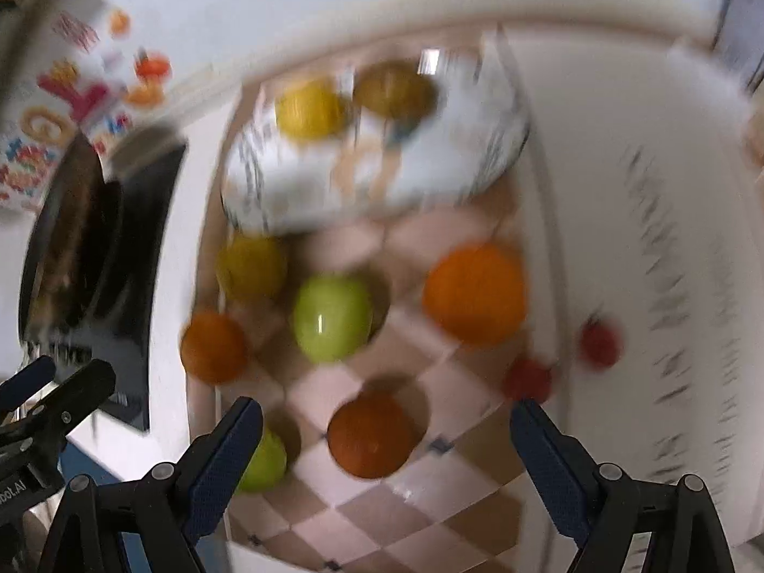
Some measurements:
Prompt: Does the green apple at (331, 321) measure wider than 3 cm? Answer yes or no.
Response: yes

Prompt: For horizontal centring in the photo, must the yellow fruit at (252, 265) travel left or right?
Response: right

